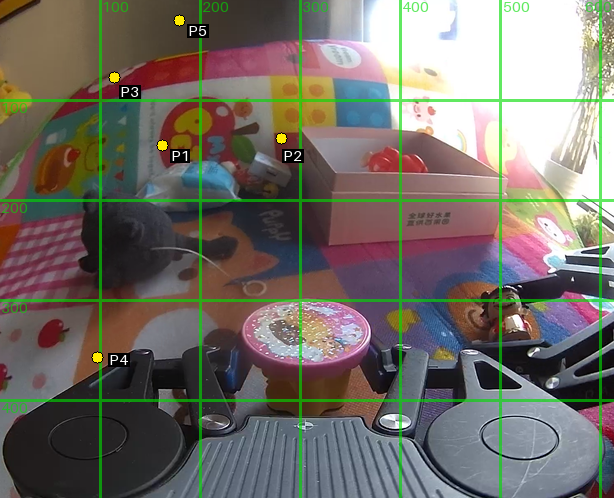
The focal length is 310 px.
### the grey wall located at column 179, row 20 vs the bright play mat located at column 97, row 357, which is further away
the grey wall

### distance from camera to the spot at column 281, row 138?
42.4 centimetres

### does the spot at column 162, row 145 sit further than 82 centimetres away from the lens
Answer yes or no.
no

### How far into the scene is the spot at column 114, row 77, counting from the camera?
38.6 centimetres

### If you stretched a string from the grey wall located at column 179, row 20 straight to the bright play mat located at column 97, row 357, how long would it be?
127.6 centimetres

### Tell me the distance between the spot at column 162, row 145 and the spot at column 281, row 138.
17.2 centimetres

